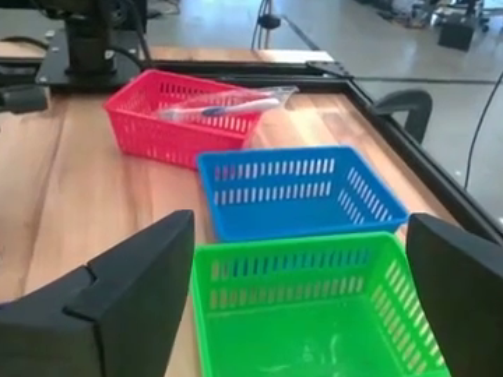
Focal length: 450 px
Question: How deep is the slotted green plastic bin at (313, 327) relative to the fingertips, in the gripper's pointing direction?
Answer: 6.2 inches.

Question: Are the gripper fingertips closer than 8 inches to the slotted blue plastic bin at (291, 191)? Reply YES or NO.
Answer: NO.

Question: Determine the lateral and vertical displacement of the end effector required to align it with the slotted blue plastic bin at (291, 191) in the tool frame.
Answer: 0.5 inches right, then 5.4 inches down.

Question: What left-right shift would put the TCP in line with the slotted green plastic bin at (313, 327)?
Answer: 0.9 inches right.

